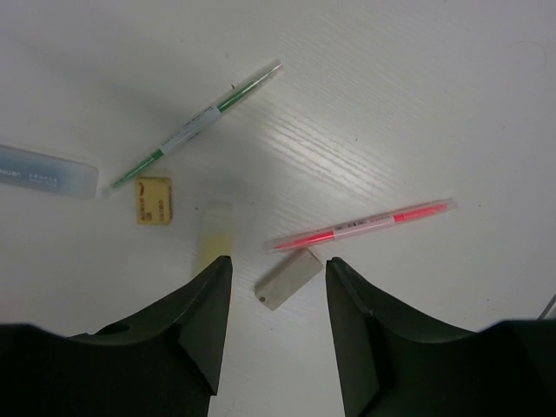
Camera-to-point (353, 153) range in inches?
Answer:
10.0
depth of point (276, 168)
[inches]
Answer:
9.8
Where along the depth axis is point (13, 109), counting from the camera in inches?
Answer:
8.8
Could you estimate how far point (310, 282) is from the camera in inches?
Answer:
10.8
How far is point (340, 70) from me, looking through this camera in inches?
Answer:
9.4
Depth to point (366, 43), please. [inches]
Answer:
9.3
